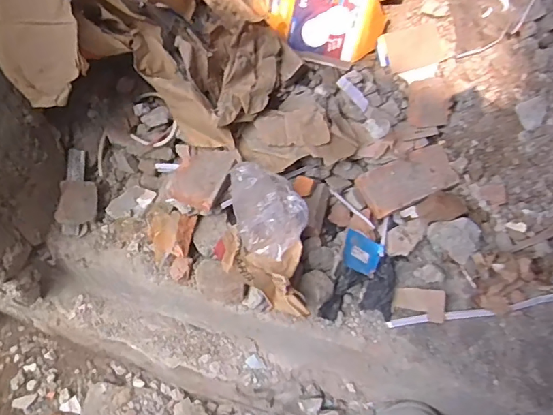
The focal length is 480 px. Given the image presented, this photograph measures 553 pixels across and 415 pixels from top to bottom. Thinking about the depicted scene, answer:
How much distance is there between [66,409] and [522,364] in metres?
1.358

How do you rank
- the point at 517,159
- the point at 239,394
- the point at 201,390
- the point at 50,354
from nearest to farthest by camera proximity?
the point at 517,159 < the point at 239,394 < the point at 201,390 < the point at 50,354

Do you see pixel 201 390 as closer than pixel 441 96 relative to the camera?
No

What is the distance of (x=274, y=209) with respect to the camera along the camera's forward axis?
0.865m

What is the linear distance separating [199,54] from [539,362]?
0.860 m

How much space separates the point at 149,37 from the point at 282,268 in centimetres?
52.0

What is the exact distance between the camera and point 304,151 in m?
0.950

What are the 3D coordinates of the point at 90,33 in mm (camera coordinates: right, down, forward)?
(-329, -310, 856)

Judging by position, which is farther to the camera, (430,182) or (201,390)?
(201,390)

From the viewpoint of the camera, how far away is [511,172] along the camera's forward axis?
0.993 metres

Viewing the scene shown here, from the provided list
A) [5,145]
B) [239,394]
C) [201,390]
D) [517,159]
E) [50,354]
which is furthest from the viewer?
[50,354]

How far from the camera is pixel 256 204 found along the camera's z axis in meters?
0.852

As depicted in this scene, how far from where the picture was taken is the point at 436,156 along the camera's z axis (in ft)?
3.360

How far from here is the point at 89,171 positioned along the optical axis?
1.098 m

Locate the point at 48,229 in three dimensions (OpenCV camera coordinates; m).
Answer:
(-0.511, 0.050, 1.090)

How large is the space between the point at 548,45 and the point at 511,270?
58.3cm

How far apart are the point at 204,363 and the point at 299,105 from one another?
2.193 ft

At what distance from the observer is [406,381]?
36.95 inches

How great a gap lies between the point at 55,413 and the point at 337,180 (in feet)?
3.995

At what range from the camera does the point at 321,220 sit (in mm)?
971

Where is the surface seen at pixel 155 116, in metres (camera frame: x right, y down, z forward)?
(-0.268, -0.201, 1.070)

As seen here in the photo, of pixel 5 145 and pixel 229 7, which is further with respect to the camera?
pixel 229 7

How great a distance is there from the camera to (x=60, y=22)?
80.8 cm
